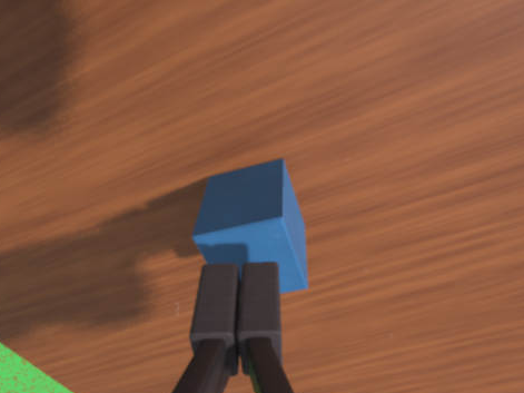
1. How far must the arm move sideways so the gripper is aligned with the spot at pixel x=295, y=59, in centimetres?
Right: 1.7 centimetres.
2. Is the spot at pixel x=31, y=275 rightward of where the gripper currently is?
No.
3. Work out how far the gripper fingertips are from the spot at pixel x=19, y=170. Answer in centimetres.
~10.3 centimetres.
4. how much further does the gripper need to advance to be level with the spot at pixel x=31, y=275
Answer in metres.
~0.055 metres.
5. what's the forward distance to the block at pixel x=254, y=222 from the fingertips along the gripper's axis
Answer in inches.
~0.5 inches.
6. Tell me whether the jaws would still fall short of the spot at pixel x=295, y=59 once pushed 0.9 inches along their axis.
Yes.
